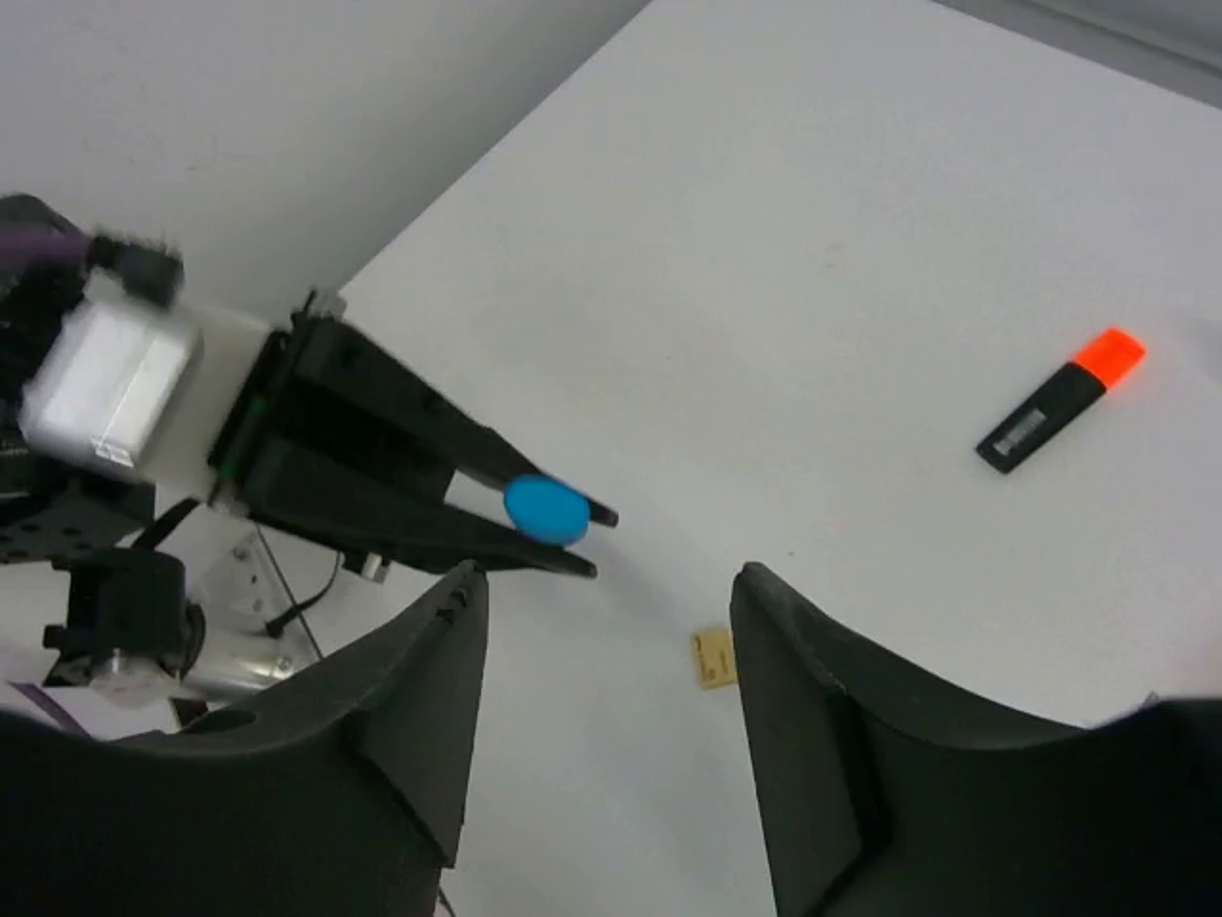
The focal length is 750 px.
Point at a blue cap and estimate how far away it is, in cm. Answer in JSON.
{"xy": [548, 511], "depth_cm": 21.8}
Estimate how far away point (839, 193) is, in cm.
55.2
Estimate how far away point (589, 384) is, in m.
0.565
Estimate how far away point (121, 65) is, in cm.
58.7
